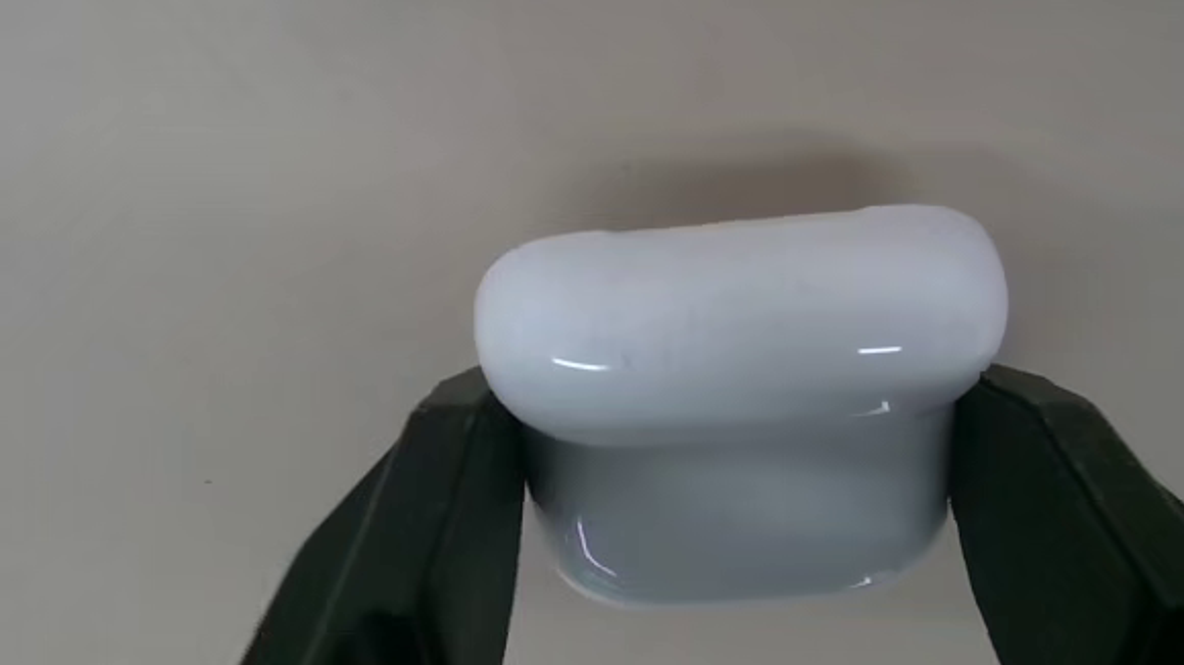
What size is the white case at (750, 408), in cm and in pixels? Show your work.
True span: about 4.4 cm
Opposite edges: (531, 428), (966, 390)
Span in pixels = sqrt((966 - 531)^2 + (428 - 390)^2) = 437 px
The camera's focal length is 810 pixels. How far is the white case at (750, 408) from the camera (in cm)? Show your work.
Distance from the camera = focal length * true span / span in pixels = 810 * 4.4 / 437 = 8.2 cm
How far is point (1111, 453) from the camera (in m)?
0.070
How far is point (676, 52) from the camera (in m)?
0.088
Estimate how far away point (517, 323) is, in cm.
7.8
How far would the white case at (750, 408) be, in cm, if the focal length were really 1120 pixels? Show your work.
Distance from the camera = focal length * true span / span in pixels = 1120 * 4.4 / 437 = 11.3 cm
